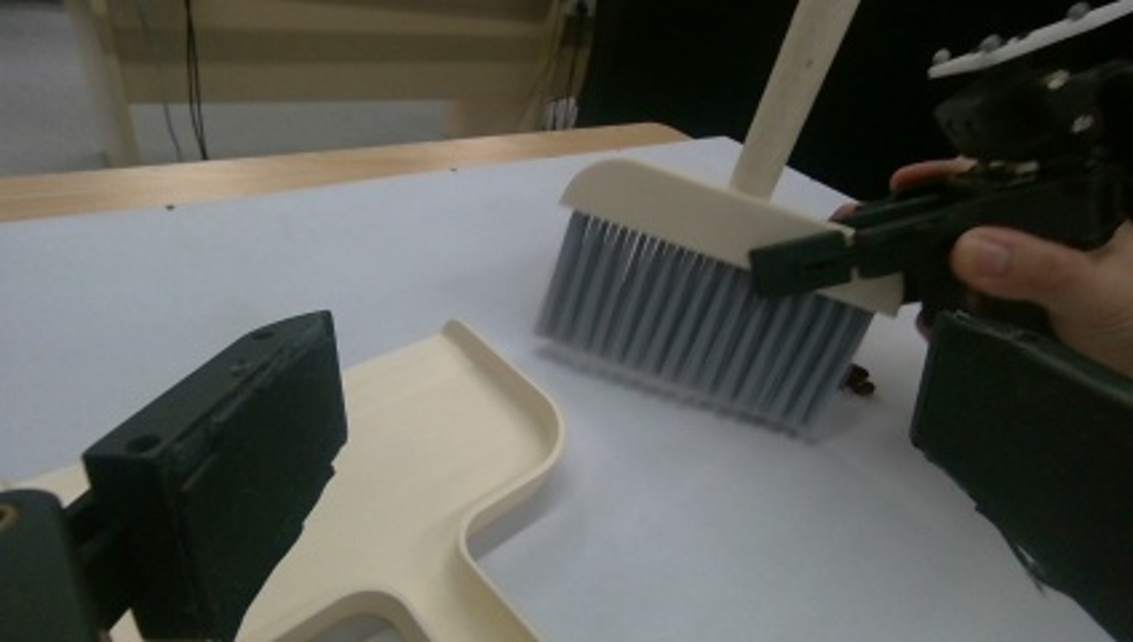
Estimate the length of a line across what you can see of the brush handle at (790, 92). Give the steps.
Actual size ≈ 2.0 cm
Edges: (768, 82), (812, 102)
Size in the image = sqrt((812 - 768)^2 + (102 - 82)^2) = 48 px
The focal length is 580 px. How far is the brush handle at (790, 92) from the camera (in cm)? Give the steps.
Distance from the camera = focal length * actual size / size in the image = 580 * 2.0 / 48 = 24.2 cm
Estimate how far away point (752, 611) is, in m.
0.211
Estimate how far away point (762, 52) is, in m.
1.143
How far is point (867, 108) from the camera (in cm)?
98.2
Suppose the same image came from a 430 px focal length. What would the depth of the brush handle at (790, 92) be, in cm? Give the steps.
Distance from the camera = focal length * actual size / size in the image = 430 * 2.0 / 48 = 17.9 cm
